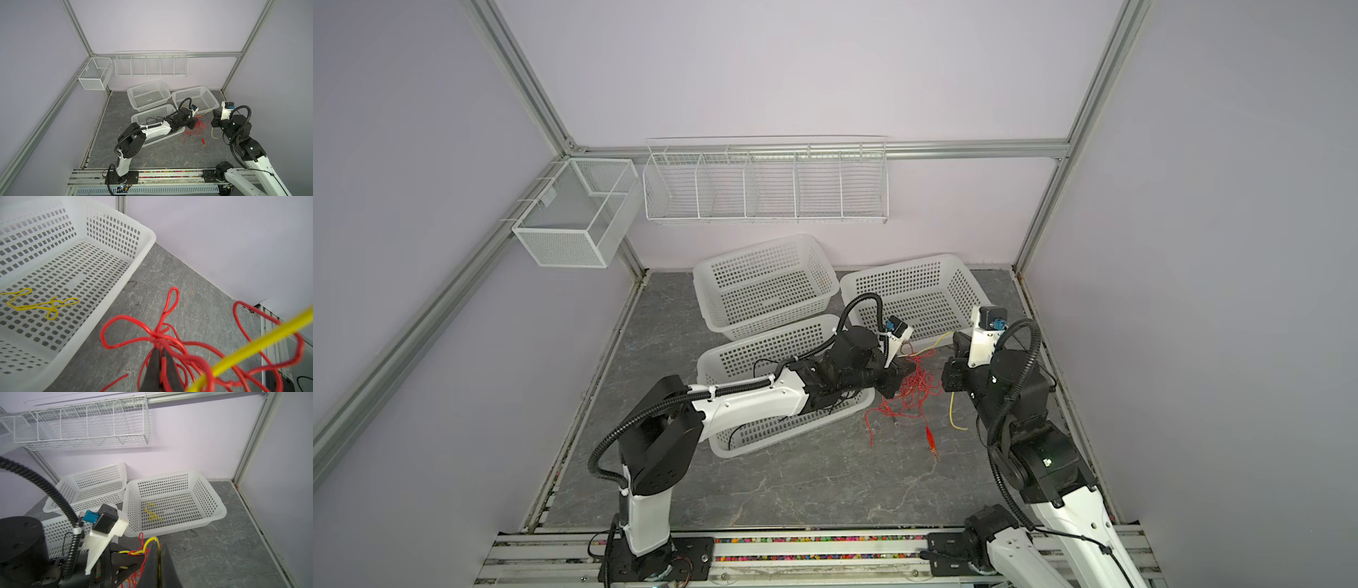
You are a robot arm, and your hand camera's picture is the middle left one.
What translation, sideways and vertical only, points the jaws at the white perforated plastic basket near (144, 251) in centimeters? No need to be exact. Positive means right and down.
-3, -5
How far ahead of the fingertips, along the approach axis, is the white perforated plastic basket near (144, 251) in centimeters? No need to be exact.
18
